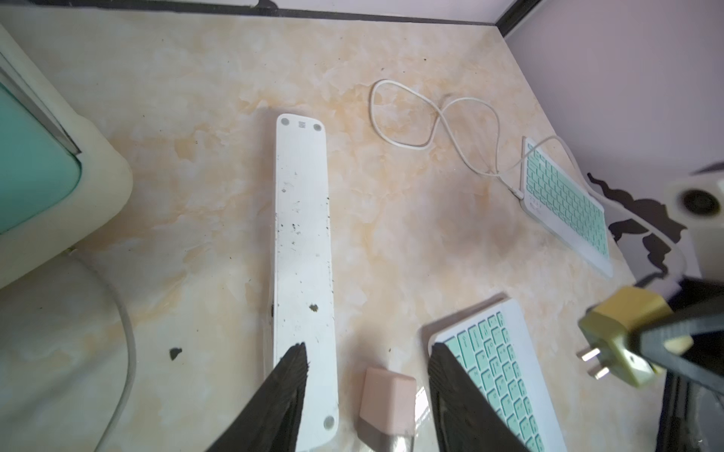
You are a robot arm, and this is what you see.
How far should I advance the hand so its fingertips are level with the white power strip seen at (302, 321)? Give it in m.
0.063
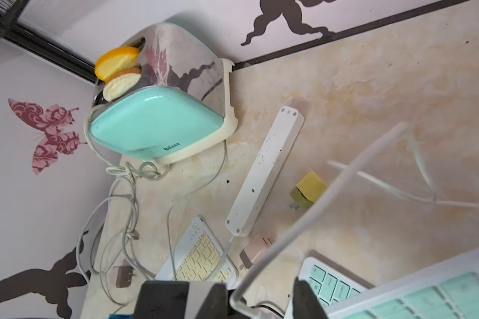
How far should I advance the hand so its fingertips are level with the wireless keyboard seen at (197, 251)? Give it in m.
0.303
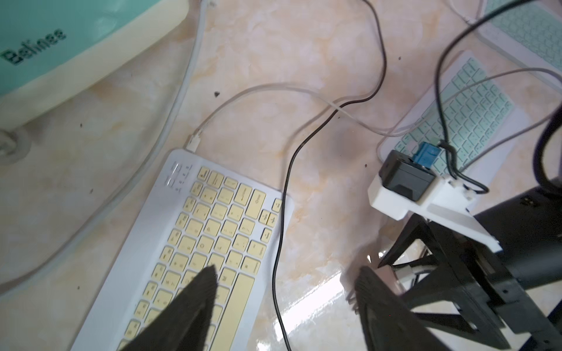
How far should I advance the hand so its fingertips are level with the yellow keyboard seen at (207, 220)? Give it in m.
0.102
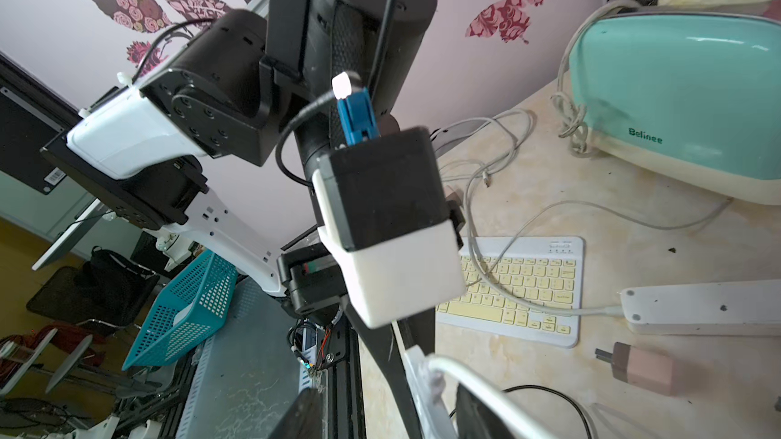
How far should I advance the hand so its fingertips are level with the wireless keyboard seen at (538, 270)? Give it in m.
0.306
